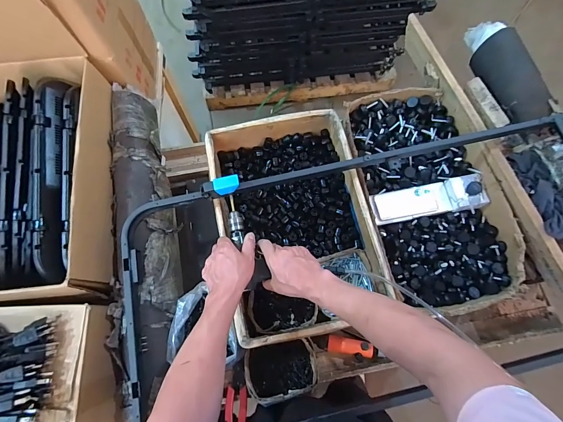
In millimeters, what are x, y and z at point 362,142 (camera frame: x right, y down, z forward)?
(229, -196, 872)

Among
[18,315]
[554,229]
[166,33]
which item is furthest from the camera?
[166,33]

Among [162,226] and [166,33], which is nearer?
[162,226]

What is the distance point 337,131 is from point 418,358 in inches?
21.56

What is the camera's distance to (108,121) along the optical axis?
2.531ft

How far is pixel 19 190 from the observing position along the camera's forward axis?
643mm

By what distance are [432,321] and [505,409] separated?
119 millimetres

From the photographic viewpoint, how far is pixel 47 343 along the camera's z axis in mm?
567

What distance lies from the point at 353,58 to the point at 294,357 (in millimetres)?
1583

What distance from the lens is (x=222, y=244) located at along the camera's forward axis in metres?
0.619

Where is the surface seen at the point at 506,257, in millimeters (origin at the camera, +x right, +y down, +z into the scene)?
(555, 116, 759)

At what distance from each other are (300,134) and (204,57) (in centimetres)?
99.7

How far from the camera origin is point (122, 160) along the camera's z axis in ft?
2.436

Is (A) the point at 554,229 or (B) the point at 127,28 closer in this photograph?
(A) the point at 554,229

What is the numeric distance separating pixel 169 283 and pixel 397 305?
1.581 ft

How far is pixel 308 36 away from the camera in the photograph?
1.430 meters

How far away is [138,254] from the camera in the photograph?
0.664m

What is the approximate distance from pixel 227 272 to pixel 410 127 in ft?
2.221

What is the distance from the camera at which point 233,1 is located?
1.221m

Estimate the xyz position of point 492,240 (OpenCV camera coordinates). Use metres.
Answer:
(0.541, 0.075, 0.789)

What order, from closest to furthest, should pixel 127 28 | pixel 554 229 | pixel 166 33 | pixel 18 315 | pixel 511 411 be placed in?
pixel 511 411 < pixel 18 315 < pixel 554 229 < pixel 127 28 < pixel 166 33

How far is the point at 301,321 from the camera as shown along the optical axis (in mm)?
740

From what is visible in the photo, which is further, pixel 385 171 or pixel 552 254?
pixel 385 171
